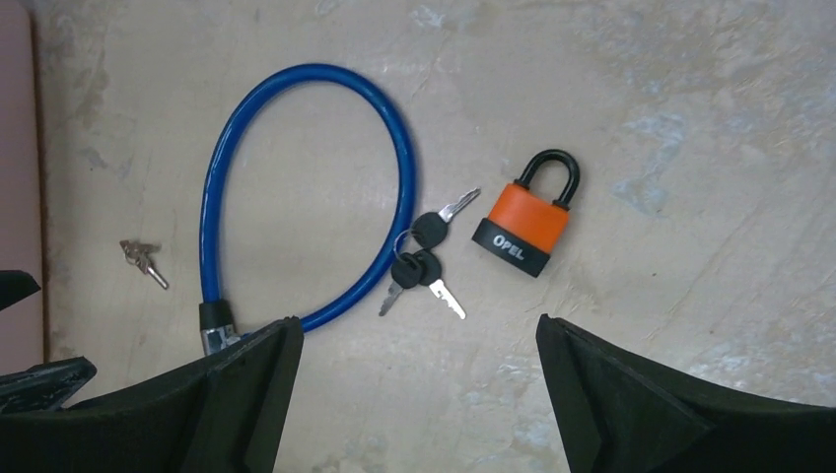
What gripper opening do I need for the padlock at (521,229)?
Something like 4cm.
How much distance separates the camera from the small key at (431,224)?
Depth: 28cm.
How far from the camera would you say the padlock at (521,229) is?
It's 25cm away.
